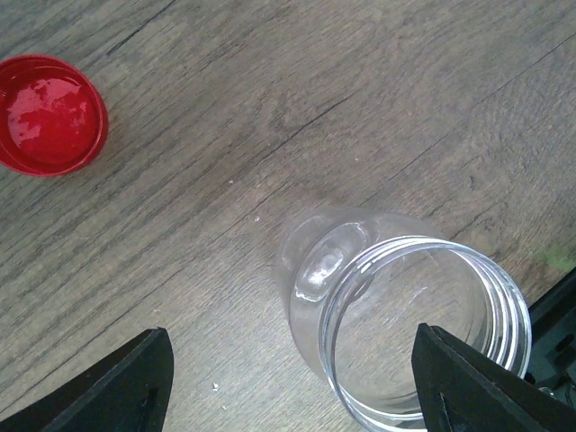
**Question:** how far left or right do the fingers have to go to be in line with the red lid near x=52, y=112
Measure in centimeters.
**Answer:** left: 13.7 cm

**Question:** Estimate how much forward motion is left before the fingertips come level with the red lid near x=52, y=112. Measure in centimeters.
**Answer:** 13.5 cm

